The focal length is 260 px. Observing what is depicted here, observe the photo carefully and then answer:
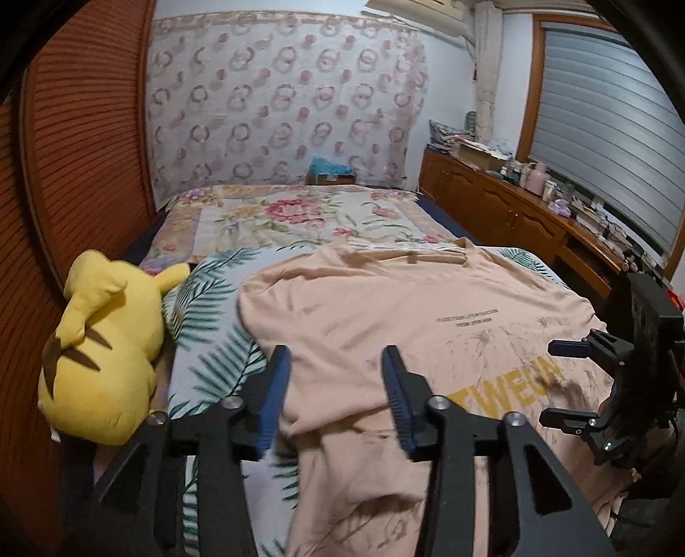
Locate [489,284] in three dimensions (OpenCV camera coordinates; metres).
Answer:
(0.237, -0.006, 0.361)

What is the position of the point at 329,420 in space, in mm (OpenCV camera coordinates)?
(-5, 95, 174)

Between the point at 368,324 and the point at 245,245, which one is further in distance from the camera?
the point at 245,245

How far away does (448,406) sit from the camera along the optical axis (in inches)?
2.78

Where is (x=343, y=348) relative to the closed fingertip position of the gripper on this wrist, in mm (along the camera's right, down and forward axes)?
(8, 21, 114)

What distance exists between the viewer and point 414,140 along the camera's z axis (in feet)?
6.67

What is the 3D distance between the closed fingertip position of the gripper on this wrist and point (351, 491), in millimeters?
107

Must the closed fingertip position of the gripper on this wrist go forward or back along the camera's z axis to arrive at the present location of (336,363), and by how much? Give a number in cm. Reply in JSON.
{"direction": "forward", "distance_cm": 10.0}

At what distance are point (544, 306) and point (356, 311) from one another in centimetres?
32.6

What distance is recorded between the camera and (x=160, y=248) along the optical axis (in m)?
0.71

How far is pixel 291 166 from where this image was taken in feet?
6.33

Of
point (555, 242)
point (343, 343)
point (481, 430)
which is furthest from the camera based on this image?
point (555, 242)

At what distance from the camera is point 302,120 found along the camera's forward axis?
67.71 inches

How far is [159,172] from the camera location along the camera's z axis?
1.62 metres

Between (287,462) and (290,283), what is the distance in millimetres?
198

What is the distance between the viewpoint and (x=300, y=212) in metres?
1.15

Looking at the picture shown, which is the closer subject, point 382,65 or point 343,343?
point 343,343

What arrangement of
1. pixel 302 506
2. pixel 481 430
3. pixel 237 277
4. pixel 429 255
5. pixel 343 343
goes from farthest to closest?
pixel 429 255, pixel 237 277, pixel 343 343, pixel 302 506, pixel 481 430

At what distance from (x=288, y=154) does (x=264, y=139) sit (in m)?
0.23

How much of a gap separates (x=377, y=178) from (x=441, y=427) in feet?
7.62

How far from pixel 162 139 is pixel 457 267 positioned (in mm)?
2165

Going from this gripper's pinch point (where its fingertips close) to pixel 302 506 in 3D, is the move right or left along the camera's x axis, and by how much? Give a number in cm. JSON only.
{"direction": "left", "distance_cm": 2.2}

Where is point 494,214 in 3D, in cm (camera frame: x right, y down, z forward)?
(106.7, -49.4, 149.7)

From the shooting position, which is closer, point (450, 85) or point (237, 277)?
point (237, 277)

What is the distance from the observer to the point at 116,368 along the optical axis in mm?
308

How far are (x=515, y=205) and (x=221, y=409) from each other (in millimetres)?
1801

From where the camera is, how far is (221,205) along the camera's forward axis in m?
1.13
